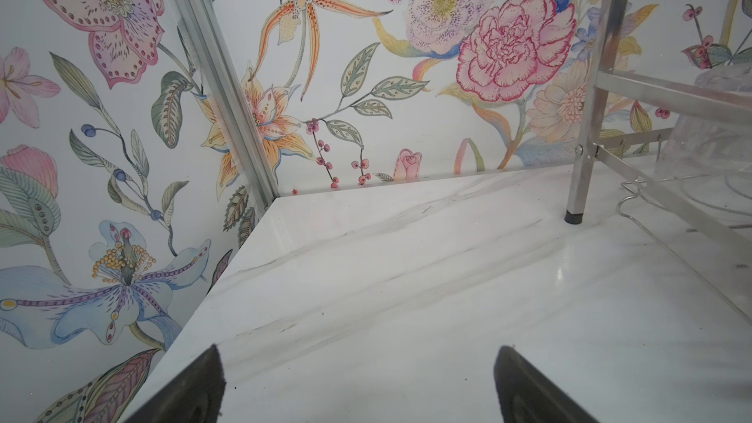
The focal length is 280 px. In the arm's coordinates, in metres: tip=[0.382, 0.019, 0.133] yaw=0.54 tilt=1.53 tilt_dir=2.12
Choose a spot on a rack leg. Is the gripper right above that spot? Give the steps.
Rack leg: pixel (576, 180)
Where the gripper would land: below the image
Offset right in the image ≈ 0.224 m
Offset up in the image ≈ 0.211 m
Image right, in the arm's axes = (cos(yaw), sin(yaw)) = (cos(0.54), sin(0.54)) = (0.858, 0.514)
Image up, in the arm's axes = (-sin(yaw), cos(yaw)) = (-0.514, 0.858)
Move = offset right × image right + offset up × image up = 0.224 × (0.858, 0.514) + 0.211 × (-0.514, 0.858) = (0.084, 0.296) m
Goal = tip + move = (0.382, 0.019) + (0.084, 0.296) = (0.466, 0.315) m
Distance to move = √(0.084² + 0.296²) = 0.308 m
Lined up (within 0.02 m)? 0.308 ≥ 0.02, so no
